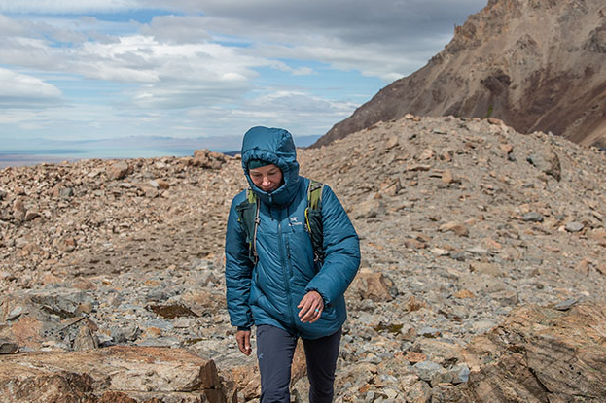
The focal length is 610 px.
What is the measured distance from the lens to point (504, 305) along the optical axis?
9537mm

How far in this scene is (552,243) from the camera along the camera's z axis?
1435 centimetres

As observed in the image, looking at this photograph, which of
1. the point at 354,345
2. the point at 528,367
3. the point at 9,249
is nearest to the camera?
the point at 528,367

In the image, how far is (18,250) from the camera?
16172mm

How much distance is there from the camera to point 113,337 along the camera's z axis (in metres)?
7.23

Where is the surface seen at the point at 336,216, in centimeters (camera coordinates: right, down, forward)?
(24, 10, 424)

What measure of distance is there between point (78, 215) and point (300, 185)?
50.0 feet

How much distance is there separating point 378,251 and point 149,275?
4.50 metres

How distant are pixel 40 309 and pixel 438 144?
53.1 feet

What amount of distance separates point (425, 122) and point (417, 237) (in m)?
11.9

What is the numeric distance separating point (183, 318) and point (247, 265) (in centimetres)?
450

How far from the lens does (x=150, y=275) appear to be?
36.8 ft

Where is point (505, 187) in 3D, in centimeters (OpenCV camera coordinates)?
(622, -41, 1838)

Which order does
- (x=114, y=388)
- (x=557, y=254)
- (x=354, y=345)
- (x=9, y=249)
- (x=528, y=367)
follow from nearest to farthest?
(x=114, y=388) < (x=528, y=367) < (x=354, y=345) < (x=557, y=254) < (x=9, y=249)

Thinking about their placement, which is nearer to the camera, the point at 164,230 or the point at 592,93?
the point at 164,230

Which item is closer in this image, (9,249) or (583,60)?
(9,249)

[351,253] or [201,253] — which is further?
[201,253]

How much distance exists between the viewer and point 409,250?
12.6 m

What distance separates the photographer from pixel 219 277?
10.7 m

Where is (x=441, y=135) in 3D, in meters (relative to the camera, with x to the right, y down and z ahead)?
(5.14, -2.44, 22.29)

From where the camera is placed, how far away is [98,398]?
150 inches

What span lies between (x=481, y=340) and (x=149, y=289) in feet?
17.8

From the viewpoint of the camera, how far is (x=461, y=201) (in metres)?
16.6
